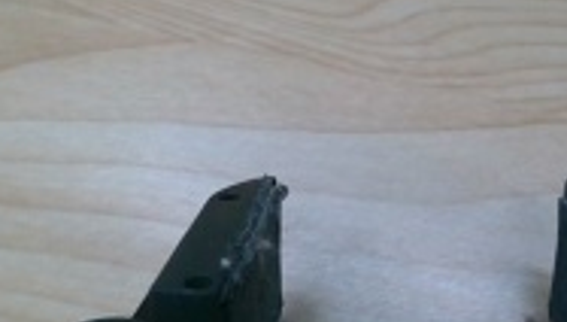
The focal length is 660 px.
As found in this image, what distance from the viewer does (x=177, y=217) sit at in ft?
0.405

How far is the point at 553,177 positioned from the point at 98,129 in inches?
3.51

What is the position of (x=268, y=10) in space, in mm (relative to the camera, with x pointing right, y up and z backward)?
(-3, 33, -151)

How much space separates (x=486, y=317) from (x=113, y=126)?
82mm

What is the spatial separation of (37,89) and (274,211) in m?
0.077

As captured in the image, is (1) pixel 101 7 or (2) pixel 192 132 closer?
(2) pixel 192 132

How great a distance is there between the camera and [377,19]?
145mm

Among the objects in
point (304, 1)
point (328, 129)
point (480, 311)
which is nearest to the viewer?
point (480, 311)

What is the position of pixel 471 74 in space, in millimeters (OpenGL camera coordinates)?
(39, 18, -133)

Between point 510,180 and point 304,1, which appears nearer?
point 510,180

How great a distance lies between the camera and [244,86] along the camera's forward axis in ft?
0.457

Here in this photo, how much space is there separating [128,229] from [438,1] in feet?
0.267

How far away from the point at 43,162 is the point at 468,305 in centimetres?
8.6

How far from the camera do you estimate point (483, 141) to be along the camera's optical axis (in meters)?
0.123

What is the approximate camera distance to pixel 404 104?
13.0 centimetres

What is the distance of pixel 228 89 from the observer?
139 mm

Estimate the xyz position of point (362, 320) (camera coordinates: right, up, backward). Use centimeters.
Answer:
(1.3, -2.6, -10.6)

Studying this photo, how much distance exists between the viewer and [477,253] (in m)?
0.110

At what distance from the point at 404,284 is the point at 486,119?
3.8cm

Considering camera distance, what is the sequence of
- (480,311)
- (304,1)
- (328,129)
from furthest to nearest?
(304,1) → (328,129) → (480,311)

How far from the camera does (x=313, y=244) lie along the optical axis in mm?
116

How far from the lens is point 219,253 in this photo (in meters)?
0.076
